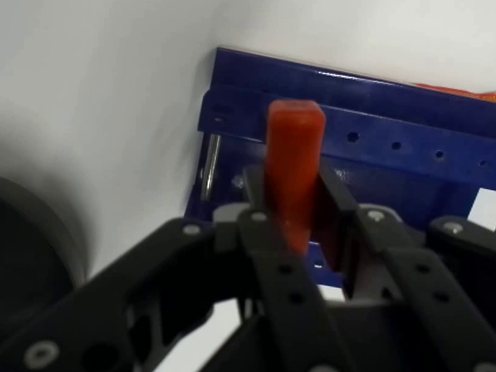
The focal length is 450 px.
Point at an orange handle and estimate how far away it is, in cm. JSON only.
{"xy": [295, 148], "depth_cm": 14.3}
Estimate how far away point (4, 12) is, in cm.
32.4
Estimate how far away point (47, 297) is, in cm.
37.3
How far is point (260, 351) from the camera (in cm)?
8.2
